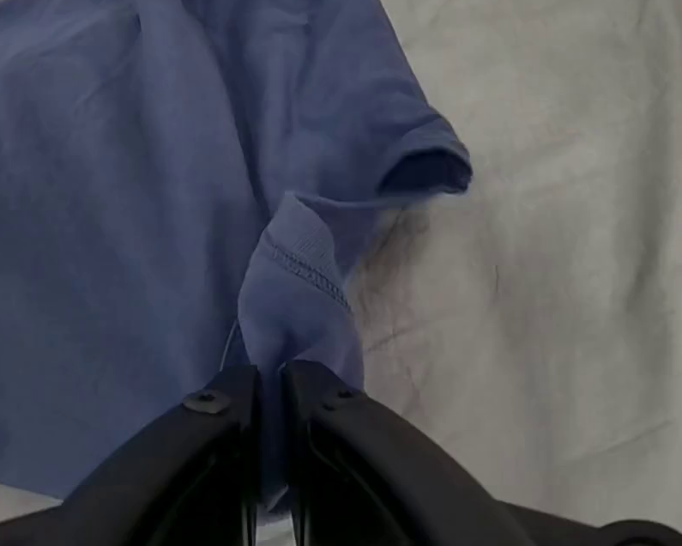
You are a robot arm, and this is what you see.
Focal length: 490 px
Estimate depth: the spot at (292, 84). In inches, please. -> approx. 8.7 inches
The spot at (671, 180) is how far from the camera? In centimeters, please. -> approx. 20.0 centimeters
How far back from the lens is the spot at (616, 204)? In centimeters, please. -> approx. 20.1 centimeters
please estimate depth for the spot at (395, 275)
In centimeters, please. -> approx. 20.4 centimeters
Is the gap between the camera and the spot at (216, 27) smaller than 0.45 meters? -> yes
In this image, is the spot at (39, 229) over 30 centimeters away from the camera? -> no
